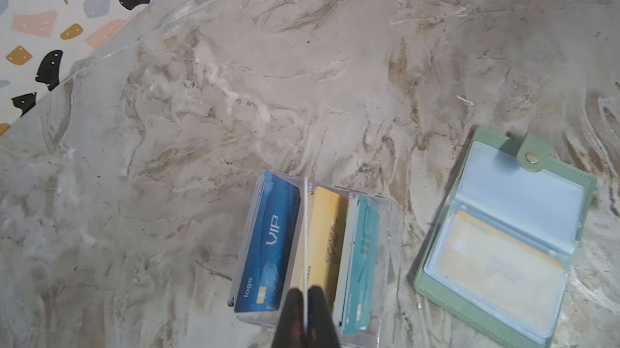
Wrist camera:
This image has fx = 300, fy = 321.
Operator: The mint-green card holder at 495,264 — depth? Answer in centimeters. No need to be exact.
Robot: 25 centimeters
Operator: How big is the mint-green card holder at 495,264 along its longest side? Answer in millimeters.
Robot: 160 millimeters
